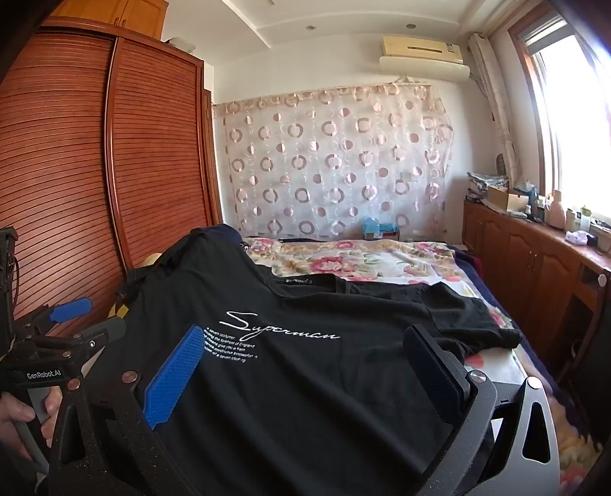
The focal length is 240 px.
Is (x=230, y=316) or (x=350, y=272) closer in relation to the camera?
(x=230, y=316)

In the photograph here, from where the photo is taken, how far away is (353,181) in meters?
2.007

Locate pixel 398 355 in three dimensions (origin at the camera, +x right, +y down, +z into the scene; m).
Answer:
(0.119, 0.135, 0.264)

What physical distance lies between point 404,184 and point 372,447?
206.6 centimetres

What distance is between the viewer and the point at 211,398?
0.695ft

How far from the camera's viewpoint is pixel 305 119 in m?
1.917

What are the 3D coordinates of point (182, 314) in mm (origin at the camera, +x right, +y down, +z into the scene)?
(-200, 107, 341)

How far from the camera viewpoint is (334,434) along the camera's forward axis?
0.540 ft

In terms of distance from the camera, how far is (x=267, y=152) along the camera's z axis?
6.781 ft

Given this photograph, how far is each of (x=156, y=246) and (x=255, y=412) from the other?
1.029 metres

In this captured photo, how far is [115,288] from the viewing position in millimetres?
738

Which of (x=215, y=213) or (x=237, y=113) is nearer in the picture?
(x=215, y=213)

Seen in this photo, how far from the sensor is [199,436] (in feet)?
0.534

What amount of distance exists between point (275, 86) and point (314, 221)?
1.385 m

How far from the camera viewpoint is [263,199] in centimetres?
220.8

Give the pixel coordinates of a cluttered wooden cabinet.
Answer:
(535, 259)

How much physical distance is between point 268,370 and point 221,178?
227.2cm

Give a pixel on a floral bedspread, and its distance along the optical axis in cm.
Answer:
[363,263], 120.6 cm

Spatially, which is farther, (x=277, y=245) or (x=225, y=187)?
(x=225, y=187)
